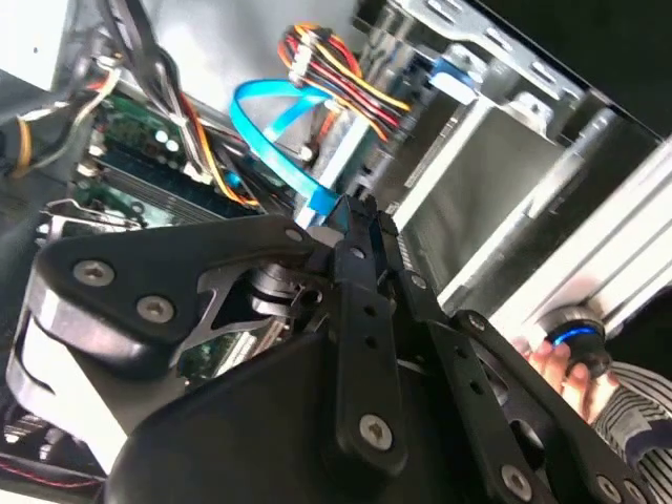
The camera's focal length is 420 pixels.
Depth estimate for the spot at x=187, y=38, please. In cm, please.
~29.4 centimetres.
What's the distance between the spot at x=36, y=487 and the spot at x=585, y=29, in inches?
~16.0 inches.
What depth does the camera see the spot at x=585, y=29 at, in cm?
~14.1 centimetres.
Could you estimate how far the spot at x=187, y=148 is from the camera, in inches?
~10.3 inches.
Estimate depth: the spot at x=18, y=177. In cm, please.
~31.7 centimetres.
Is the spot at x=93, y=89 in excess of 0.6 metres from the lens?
No.
